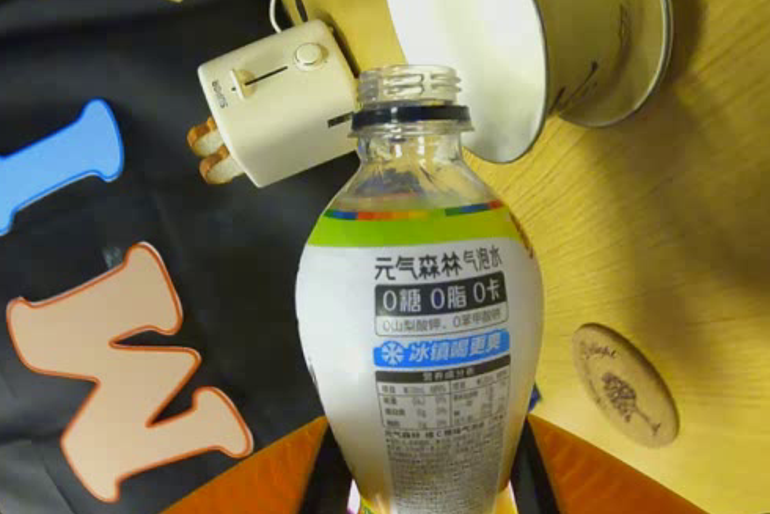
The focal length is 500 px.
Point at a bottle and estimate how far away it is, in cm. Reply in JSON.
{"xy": [415, 282], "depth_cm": 9.2}
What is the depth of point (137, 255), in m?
0.624
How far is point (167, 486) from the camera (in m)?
0.526
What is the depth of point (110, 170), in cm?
64.9
